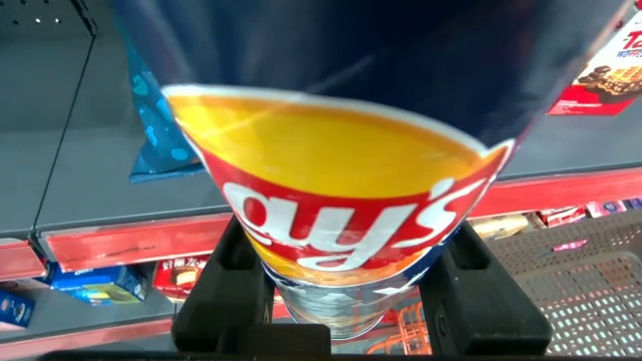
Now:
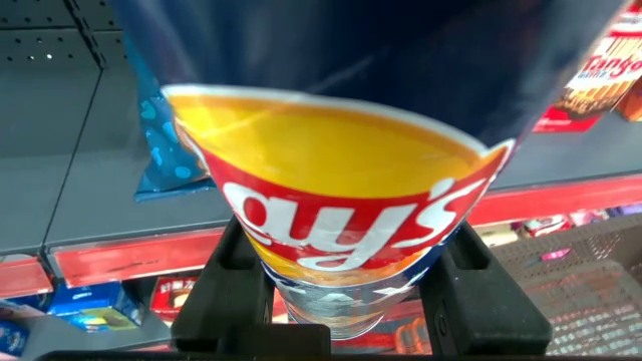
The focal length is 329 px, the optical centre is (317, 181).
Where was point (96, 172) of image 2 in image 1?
[89, 151]
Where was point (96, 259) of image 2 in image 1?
[91, 243]
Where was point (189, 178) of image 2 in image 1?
[186, 161]
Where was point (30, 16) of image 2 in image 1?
out of view
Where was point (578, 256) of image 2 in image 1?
[594, 246]
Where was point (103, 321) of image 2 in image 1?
[106, 295]
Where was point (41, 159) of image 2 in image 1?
[30, 135]
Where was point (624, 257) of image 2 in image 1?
[640, 249]
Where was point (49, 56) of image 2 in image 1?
[37, 20]
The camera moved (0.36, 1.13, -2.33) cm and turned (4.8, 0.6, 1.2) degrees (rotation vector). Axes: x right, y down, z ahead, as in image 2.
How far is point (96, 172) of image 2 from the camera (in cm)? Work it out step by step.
In image 1: (89, 151)
Lens distortion: small
Without the rotation = (89, 151) rotated by (-4.8, -0.6, -1.2) degrees = (84, 183)
Parallax in x = 84 - 96 = -12 px
Pixels from centre = 84 - 317 = -233 px
Depth = (focal length * move right - pixels from centre * move ahead) / parallax = (329 * 0.36 - (-233) * (-2.33)) / (-12) = (118.44 - 542.89) / (-12) = -424.45 / (-12) = 35.4 cm
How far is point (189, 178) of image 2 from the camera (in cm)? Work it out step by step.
In image 1: (186, 161)
Lens distortion: small
Without the rotation = (186, 161) rotated by (-4.8, -0.6, -1.2) degrees = (182, 191)
Parallax in y = 191 - 178 = 13 px
Pixels from centre = 191 - 181 = 10 px
Depth = (focal length * move down - pixels from centre * move ahead) / parallax = (329 * 1.13 - 10 * (-2.33)) / 13 = (371.77 - (-23.3)) / 13 = 395.07 / 13 = 30.4 cm
